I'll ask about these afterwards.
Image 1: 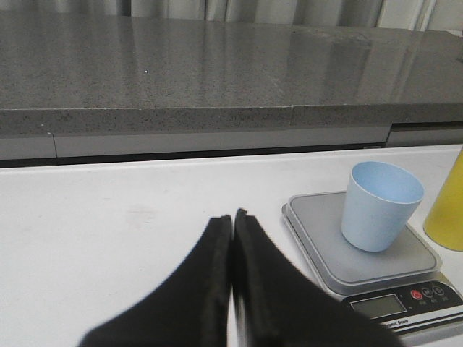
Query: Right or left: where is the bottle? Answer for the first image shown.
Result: right
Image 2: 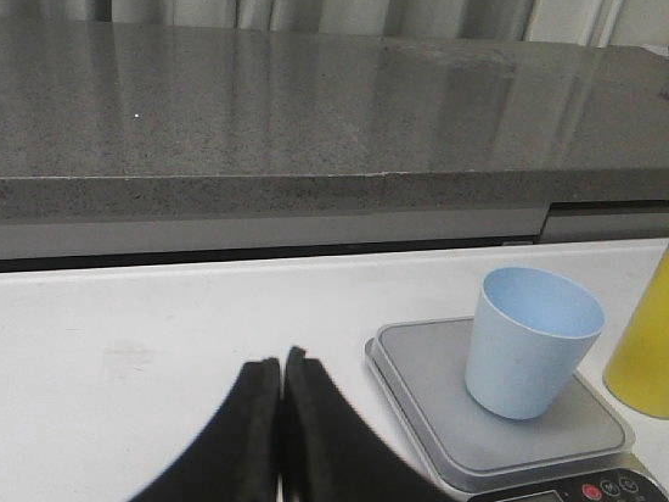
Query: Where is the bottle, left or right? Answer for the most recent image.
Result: right
